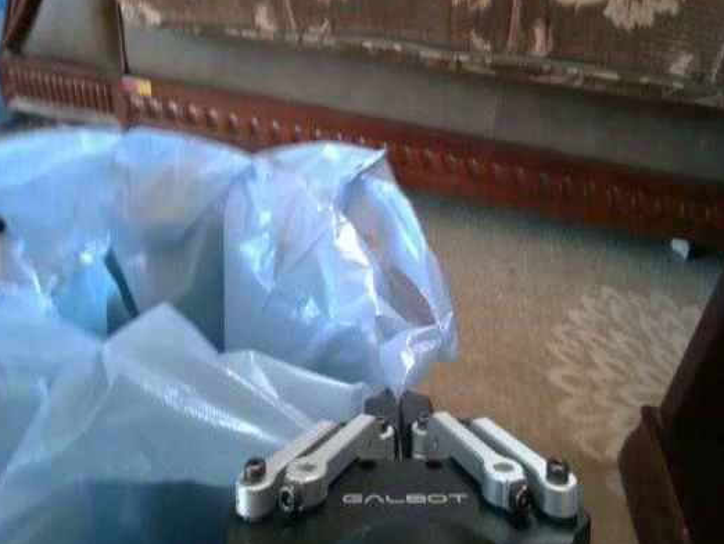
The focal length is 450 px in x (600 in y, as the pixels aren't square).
the spot at [400, 97] camera range (m) = 0.76
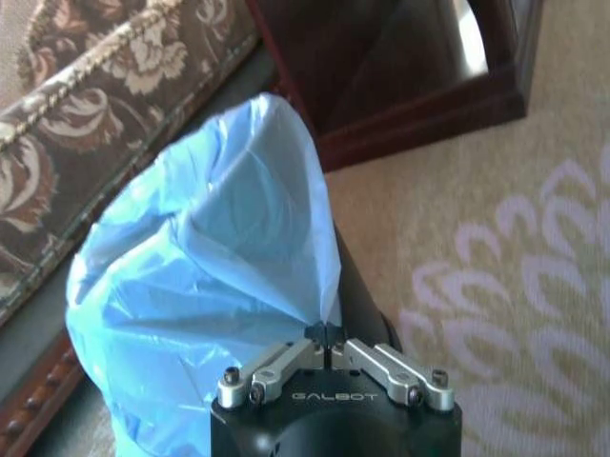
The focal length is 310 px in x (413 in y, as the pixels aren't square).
the spot at [35, 379] camera range (m) = 0.63
